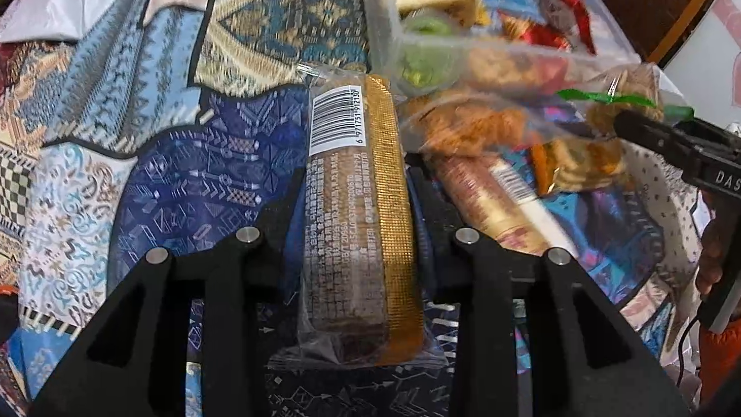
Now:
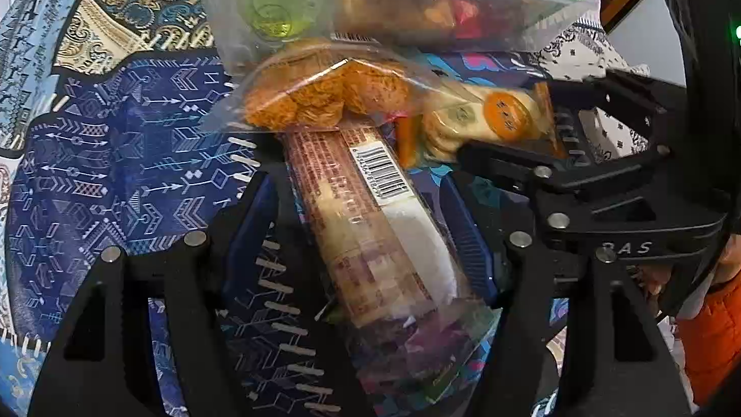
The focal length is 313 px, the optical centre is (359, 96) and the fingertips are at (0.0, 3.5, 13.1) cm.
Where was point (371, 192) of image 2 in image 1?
[510, 196]
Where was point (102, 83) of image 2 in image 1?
[245, 103]
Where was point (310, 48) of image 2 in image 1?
[461, 96]
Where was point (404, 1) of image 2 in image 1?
[511, 64]
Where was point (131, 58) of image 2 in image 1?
[284, 86]
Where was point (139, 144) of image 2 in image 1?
[303, 161]
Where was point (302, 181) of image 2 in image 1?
[461, 189]
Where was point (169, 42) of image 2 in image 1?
[318, 77]
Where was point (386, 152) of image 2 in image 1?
[514, 171]
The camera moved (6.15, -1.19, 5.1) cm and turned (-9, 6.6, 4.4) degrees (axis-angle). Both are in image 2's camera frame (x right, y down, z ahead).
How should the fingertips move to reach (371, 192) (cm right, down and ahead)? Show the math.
In image 1: (510, 196)
Lens distortion: too large to triangulate
Depth ≈ 11.0 cm
Right of the camera = (x - centre x) · depth / focal length = (371 - 359) · 11.0 / 313 = 0.4 cm
Down from the camera = (y - centre y) · depth / focal length = (192 - 96) · 11.0 / 313 = 3.4 cm
From the fingertips = (right, down, depth) - fingertips = (0.4, 3.4, 11.0) - (0.0, 3.5, 13.1) = (0.4, -0.1, -2.1) cm
Between the fingers? yes
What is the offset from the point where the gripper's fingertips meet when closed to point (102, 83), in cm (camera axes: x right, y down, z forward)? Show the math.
In image 1: (245, 103)
Lens distortion: too large to triangulate
Depth ≈ 15.2 cm
Right of the camera ≈ -16.8 cm
Down from the camera ≈ -0.9 cm
From the fingertips = (right, down, depth) - fingertips = (-16.8, -0.9, 15.2) - (0.0, 3.5, 13.1) = (-16.8, -4.4, 2.1) cm
Between the fingers? no
